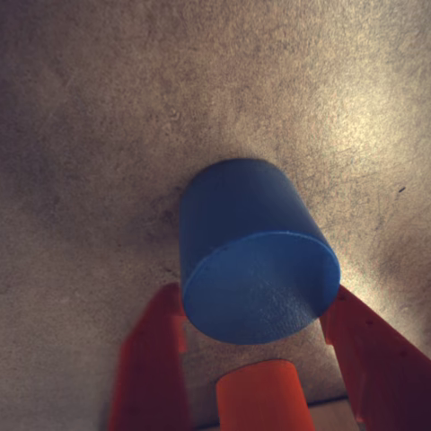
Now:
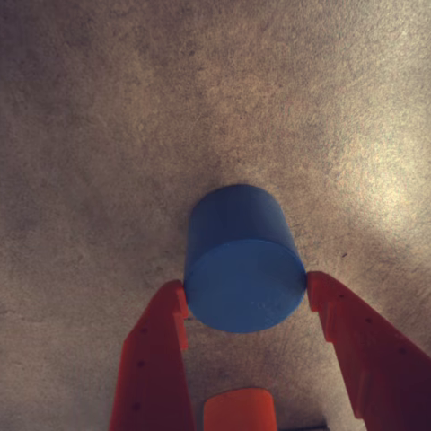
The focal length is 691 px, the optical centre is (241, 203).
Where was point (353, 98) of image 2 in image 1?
out of view
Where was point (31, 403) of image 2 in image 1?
[0, 399]
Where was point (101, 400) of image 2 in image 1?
[89, 389]
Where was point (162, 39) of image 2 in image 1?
out of view
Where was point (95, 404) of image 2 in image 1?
[82, 393]
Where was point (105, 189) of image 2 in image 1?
[91, 87]
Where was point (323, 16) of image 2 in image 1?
out of view
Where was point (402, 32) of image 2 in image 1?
out of view
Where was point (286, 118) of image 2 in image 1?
out of view
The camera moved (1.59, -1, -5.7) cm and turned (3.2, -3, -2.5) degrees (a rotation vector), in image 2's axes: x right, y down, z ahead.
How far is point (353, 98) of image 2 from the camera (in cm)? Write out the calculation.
Same point in image 1: out of view, so can't triangulate
Estimated depth ≈ 16.6 cm
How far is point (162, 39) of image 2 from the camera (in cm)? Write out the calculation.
Same point in image 1: out of view, so can't triangulate
Estimated depth ≈ 13.7 cm
